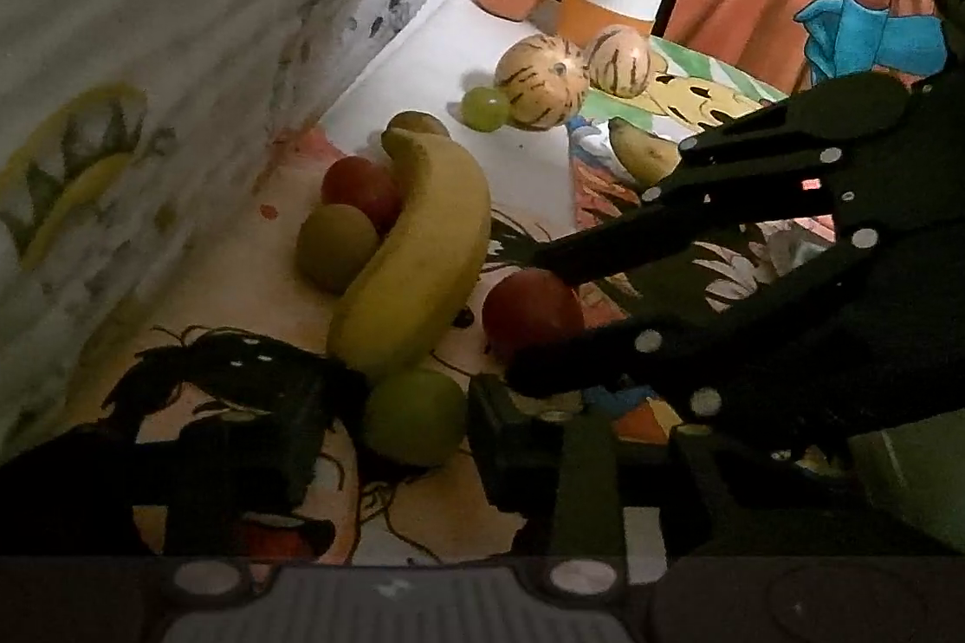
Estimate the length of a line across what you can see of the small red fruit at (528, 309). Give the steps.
Actual size: about 3.0 cm
Opposite edges: (483, 328), (573, 292)
Size in pixels = sqrt((573 - 483)^2 + (328 - 292)^2) = 97 px
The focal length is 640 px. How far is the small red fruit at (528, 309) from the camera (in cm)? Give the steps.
Depth = focal length * actual size / size in pixels = 640 * 3.0 / 97 = 19.8 cm
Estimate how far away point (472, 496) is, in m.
0.158
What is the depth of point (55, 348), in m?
0.097
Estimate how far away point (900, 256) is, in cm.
11.5
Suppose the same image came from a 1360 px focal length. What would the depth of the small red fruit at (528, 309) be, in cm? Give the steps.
Depth = focal length * actual size / size in pixels = 1360 * 3.0 / 97 = 42.1 cm
